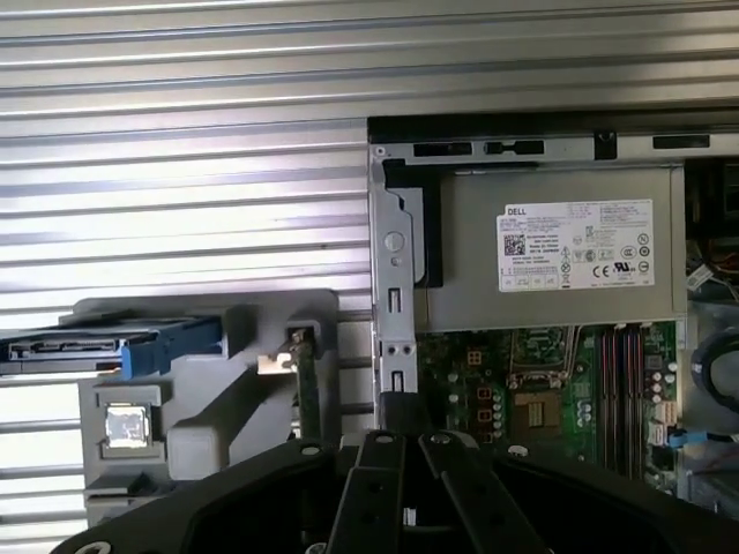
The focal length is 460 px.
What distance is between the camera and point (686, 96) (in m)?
0.370

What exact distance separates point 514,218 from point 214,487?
181 millimetres

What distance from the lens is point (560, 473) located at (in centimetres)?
9.8

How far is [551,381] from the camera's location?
1.204 ft

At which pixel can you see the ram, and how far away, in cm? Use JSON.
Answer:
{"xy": [306, 390], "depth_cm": 31.3}

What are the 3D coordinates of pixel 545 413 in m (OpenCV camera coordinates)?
(0.143, 0.107, 0.370)

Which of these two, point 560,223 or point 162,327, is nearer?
point 560,223

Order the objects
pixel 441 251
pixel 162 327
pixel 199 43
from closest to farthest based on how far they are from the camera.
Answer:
1. pixel 441 251
2. pixel 162 327
3. pixel 199 43

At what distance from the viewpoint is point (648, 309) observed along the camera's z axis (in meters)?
0.225

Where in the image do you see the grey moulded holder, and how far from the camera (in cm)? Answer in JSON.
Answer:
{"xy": [209, 439], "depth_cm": 23.9}

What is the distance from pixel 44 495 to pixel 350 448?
412 mm

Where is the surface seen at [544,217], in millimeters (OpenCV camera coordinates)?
(85, -32, 222)

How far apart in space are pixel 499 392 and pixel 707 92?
11.78 inches

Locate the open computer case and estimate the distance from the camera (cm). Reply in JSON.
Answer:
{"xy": [393, 289], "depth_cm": 20.8}

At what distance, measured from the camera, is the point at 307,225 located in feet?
1.236

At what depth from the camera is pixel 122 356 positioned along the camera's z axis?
217mm

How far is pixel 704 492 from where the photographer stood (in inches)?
14.71

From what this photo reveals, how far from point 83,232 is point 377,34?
0.292 meters

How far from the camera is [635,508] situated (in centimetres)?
8.4

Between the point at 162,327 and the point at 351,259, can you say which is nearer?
the point at 162,327
